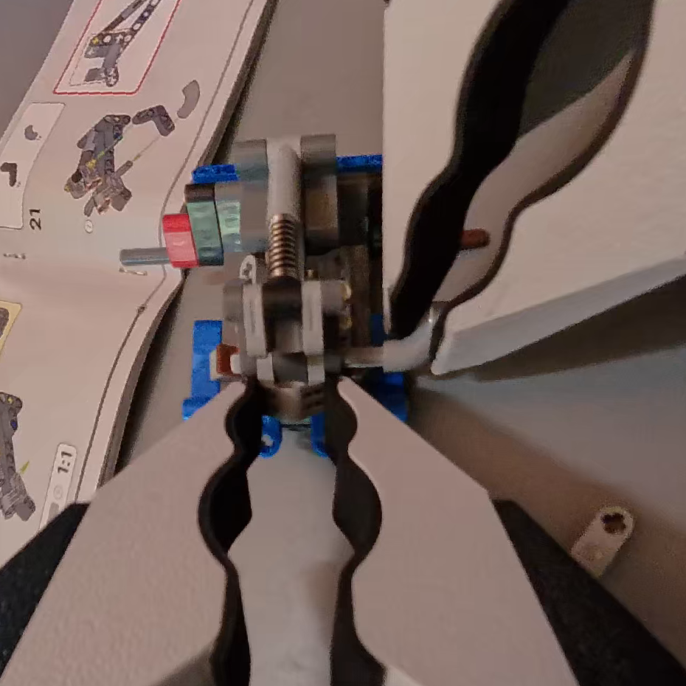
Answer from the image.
further back: the brick model near [294, 271] or the open instruction booklet near [80, 278] ... The open instruction booklet
the brick model near [294, 271] → the open instruction booklet near [80, 278] length ... 127mm
extra depth of the spot at [468, 23] over the spot at [351, 653] ... 30mm
depth at the spot at [450, 77] ... 104mm
sensor-to-spot at [270, 226] distance ... 139mm
the spot at [456, 287]/the spot at [73, 156] closer to camera ... The spot at [456, 287]
range to the spot at [51, 372] ... 201mm
